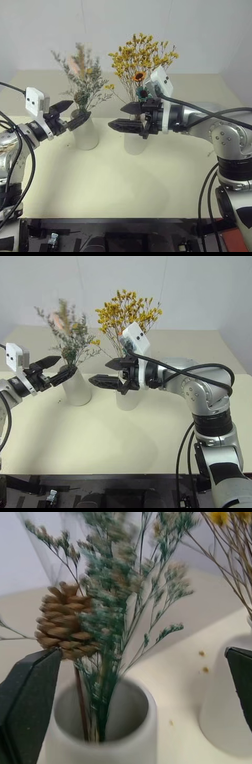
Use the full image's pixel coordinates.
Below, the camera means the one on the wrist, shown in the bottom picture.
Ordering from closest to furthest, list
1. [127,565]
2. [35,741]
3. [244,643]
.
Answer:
1. [35,741]
2. [127,565]
3. [244,643]

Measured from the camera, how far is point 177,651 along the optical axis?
41.6cm

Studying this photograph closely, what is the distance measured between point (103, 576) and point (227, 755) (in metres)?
0.240

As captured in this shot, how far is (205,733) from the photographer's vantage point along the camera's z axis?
0.264 m

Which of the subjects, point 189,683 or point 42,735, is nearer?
point 42,735

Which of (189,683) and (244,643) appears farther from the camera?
(189,683)

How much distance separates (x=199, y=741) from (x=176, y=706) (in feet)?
0.173

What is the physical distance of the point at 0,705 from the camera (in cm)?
6.1

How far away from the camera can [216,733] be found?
0.251m

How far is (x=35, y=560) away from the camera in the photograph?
0.585 metres

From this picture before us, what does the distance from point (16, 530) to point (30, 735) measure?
57.6cm

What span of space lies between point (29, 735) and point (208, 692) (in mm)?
214

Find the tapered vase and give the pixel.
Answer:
(103,763)

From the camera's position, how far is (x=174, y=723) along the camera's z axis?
28.9cm

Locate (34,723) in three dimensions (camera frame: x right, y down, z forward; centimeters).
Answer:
(-2.7, 2.5, 7.2)

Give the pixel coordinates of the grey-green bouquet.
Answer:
[113, 606]

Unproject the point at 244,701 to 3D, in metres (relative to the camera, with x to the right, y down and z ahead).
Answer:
(0.044, 0.024, 0.092)

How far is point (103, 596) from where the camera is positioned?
0.115 m

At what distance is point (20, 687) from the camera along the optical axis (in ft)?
0.217
